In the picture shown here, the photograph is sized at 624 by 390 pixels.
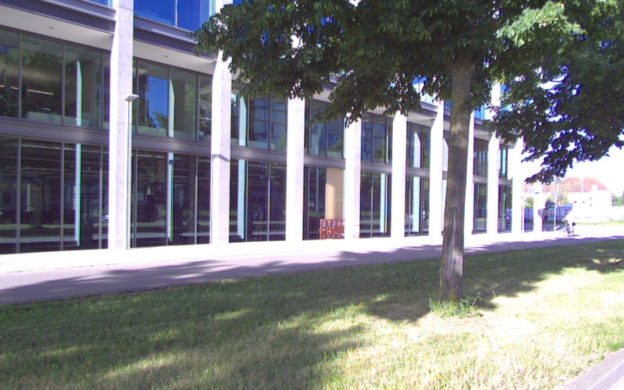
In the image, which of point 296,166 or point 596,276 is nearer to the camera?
point 596,276

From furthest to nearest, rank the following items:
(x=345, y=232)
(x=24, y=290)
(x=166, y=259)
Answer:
(x=345, y=232)
(x=166, y=259)
(x=24, y=290)

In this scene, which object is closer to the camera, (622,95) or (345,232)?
(622,95)

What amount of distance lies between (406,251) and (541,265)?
14.5ft

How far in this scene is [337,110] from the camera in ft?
26.7

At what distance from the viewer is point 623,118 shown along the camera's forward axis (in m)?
14.0

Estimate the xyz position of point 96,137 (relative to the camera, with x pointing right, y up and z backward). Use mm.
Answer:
(-7309, 1875, -14821)

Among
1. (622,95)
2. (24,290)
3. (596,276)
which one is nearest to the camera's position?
(24,290)

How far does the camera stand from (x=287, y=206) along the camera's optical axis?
748 inches

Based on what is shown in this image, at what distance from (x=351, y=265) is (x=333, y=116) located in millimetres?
4802

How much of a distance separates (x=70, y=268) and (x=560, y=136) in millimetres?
13863

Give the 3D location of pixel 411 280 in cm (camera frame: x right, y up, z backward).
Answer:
(201, -167, -932)

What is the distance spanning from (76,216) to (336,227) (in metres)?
12.1

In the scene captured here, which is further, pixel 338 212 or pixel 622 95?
pixel 338 212

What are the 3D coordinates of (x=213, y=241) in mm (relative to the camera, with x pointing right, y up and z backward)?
(-3627, -1621, -16278)

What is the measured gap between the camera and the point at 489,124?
50.7 feet

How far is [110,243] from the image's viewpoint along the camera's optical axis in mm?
13690

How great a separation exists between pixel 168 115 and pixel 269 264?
27.5ft

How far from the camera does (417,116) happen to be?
26975mm

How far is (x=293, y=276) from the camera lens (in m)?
9.87

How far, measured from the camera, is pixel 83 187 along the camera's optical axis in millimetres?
16117

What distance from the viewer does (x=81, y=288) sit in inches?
298

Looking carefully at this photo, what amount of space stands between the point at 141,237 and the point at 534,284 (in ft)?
47.0
